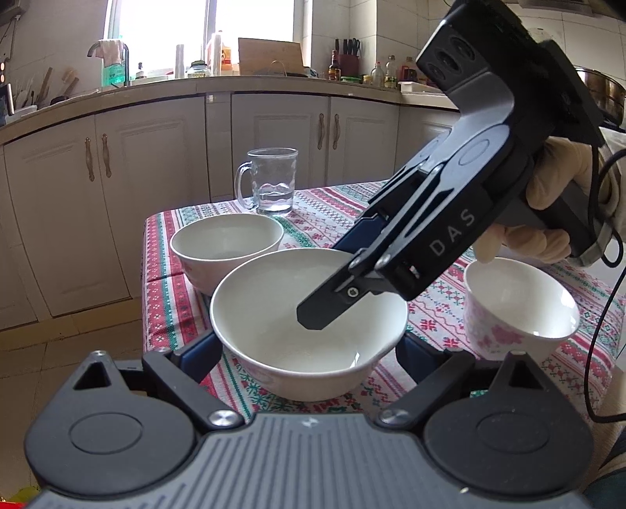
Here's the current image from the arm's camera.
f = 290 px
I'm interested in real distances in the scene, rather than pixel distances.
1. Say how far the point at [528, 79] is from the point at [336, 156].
Around 112.2 cm.
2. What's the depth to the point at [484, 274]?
Somewhere near 22.7 cm.
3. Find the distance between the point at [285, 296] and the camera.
About 19.9 cm.
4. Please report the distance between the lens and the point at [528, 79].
Roughly 7.2 cm from the viewpoint.
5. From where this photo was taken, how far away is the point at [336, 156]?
The depth is 113.3 cm.
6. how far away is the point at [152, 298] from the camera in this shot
The depth is 26.3 cm.
